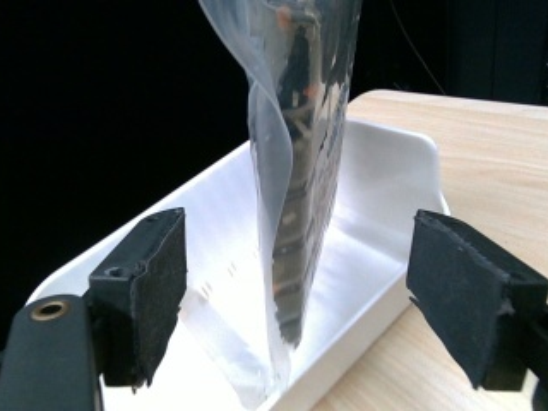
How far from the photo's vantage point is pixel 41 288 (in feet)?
0.742

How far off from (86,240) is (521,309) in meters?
0.908

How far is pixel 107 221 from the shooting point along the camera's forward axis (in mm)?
856

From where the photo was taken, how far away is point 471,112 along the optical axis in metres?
0.388

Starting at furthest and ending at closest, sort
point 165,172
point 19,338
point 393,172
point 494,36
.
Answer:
point 494,36 > point 165,172 > point 393,172 > point 19,338

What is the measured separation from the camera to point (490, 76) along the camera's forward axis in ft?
3.824

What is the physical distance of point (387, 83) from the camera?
1.253m

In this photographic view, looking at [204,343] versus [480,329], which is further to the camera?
[204,343]

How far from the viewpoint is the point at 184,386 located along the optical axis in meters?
0.249

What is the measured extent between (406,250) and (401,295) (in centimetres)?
5.9

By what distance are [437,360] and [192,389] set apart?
154 millimetres

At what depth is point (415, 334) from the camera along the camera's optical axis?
0.744 feet

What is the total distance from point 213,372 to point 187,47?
785 millimetres

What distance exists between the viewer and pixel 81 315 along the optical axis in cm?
6.2

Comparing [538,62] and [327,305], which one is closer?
[327,305]

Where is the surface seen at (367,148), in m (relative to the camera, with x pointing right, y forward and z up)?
(0.066, 0.265, 0.041)

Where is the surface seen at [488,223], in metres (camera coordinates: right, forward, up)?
(0.154, 0.272, -0.013)

